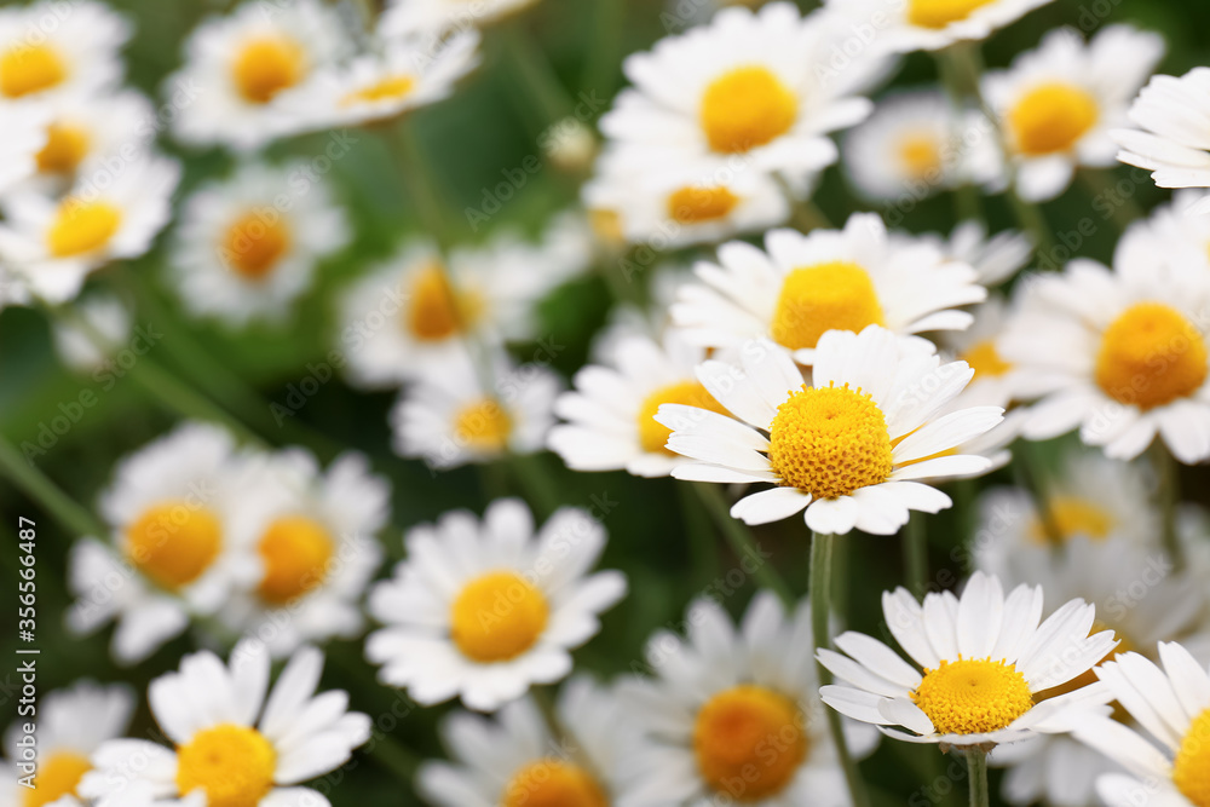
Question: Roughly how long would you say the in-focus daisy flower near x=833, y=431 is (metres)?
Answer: 0.029 metres

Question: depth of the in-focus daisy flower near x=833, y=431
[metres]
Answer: 0.153 metres

